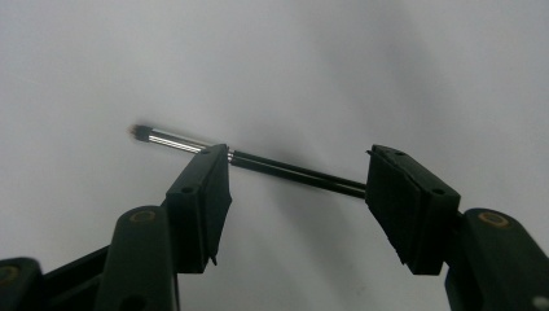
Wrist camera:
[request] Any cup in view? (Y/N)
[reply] N
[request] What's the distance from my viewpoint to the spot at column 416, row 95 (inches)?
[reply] Close to 5.4 in.
